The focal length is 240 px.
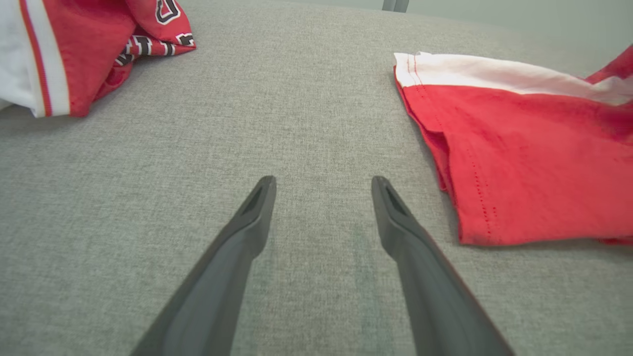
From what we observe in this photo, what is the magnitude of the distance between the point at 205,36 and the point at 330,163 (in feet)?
0.65

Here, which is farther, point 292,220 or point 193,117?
point 193,117

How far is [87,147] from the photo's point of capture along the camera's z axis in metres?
0.15

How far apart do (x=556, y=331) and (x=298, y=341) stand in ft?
0.41

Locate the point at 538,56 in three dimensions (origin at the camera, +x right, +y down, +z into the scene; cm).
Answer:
(25.8, -13.2, 26.5)

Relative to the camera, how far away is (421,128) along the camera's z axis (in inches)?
6.53

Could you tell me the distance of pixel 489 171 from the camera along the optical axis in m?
0.14

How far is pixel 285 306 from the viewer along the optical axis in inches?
4.29

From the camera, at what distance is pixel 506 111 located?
17.8 centimetres

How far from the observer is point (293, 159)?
150 mm

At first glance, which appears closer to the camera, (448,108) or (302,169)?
(302,169)

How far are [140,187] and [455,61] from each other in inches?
9.56

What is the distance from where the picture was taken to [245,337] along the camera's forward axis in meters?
0.10

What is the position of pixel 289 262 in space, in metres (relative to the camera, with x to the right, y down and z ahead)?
(-0.013, 0.046, 0.118)

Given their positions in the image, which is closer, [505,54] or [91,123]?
[91,123]

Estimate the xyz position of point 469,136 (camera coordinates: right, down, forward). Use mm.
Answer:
(104, -23, 160)

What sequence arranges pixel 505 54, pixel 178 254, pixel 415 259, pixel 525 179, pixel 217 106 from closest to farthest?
pixel 415 259 → pixel 178 254 → pixel 525 179 → pixel 217 106 → pixel 505 54

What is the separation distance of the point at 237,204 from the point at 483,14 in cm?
82.6

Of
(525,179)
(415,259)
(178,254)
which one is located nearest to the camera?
(415,259)

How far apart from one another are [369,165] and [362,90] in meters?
0.07

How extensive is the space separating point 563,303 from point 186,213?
202mm

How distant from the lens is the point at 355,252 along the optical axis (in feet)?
0.40

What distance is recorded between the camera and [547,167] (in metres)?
0.15
